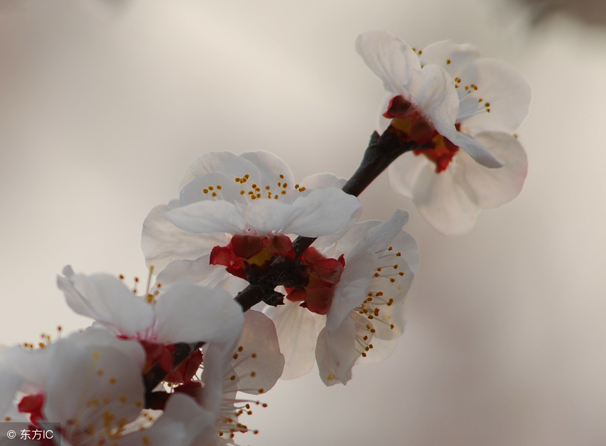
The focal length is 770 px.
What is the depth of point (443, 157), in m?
0.127
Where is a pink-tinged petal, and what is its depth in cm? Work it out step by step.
Pixel: (93, 389)
Edge pixels: (48, 387), (144, 391)
Span in the image = √((144 − 48)² + (391 − 387)²) = 96 px
Physical span ≈ 1.0 cm
Depth = focal length × physical span ÷ span in the image = 770 × 1.0 ÷ 96 = 8.0 cm
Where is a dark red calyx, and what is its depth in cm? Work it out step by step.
Pixel: (251, 252)
Edge pixels: (210, 260), (292, 244)
Span in the image = √((292 − 210)² + (260 − 244)²) = 84 px
Physical span ≈ 1.1 cm
Depth = focal length × physical span ÷ span in the image = 770 × 1.1 ÷ 84 = 10.1 cm
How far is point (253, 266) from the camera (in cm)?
10.0
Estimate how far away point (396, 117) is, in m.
0.111
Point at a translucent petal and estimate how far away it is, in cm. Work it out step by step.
Pixel: (106, 302)
Edge pixels: (57, 277), (150, 326)
Span in the image = √((150 − 57)² + (326 − 277)²) = 105 px
Physical span ≈ 1.1 cm
Depth = focal length × physical span ÷ span in the image = 770 × 1.1 ÷ 105 = 8.1 cm
